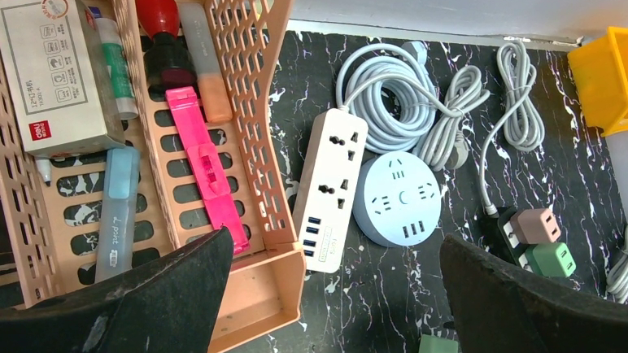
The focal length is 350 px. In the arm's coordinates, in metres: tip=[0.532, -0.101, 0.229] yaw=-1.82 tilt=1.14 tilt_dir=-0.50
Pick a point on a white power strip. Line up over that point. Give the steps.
White power strip: at (322, 211)
Going straight down, the gripper lands at: (230, 251)
Offset right in the picture: about 0.076 m
Offset up in the picture: about 0.039 m
Picture right, in the arm's axes = (cos(yaw), sin(yaw)) = (cos(-1.82), sin(-1.82)) = (-0.247, -0.969)
Picture up, in the arm's axes = (-sin(yaw), cos(yaw)) = (0.969, -0.247)
Move = offset right * picture right + offset up * picture up = 0.076 * (-0.247, -0.969) + 0.039 * (0.969, -0.247) = (0.019, -0.083) m
Goal = tip + move = (0.532, -0.101) + (0.019, -0.083) = (0.551, -0.184) m
Distance to move = sqrt(0.019^2 + (-0.083)^2) = 0.085 m
Lined up to begin with (within 0.02 m)? 0.085 >= 0.02, so no
